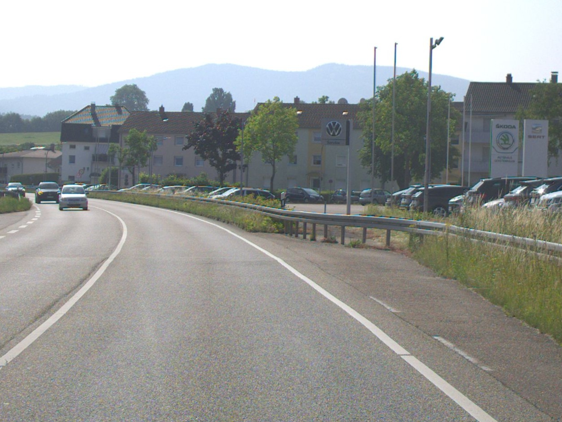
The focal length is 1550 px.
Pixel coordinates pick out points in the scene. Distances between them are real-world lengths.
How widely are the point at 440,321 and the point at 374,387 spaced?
6449 millimetres

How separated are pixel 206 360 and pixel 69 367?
1319 millimetres

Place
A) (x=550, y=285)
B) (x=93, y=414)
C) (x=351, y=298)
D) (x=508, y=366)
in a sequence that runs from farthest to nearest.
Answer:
1. (x=351, y=298)
2. (x=550, y=285)
3. (x=508, y=366)
4. (x=93, y=414)

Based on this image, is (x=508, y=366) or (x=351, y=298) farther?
(x=351, y=298)

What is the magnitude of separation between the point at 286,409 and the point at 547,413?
1821 millimetres

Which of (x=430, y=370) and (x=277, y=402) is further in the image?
(x=430, y=370)

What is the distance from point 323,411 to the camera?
10.8 m

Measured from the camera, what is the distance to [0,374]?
41.8ft

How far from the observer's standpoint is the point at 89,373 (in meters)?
12.9

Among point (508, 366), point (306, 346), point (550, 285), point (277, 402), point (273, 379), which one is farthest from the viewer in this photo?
point (550, 285)

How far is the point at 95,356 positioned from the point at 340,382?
110 inches

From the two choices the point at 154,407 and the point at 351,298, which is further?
the point at 351,298

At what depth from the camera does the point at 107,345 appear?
1514 cm

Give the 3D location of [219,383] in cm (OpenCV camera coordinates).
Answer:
(-49, 136, 1231)

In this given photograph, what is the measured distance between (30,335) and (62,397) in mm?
4752

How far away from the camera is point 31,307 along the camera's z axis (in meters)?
19.7

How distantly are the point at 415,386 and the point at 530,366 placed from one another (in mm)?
2173

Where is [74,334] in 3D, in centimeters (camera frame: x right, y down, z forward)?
(-215, 128, 1613)

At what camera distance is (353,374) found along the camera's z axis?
42.4ft

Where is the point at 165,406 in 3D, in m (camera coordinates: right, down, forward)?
(-0.80, 1.36, 10.83)

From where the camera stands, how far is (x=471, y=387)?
12.1 meters

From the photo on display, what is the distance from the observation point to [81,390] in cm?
1180

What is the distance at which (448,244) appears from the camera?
3377 centimetres
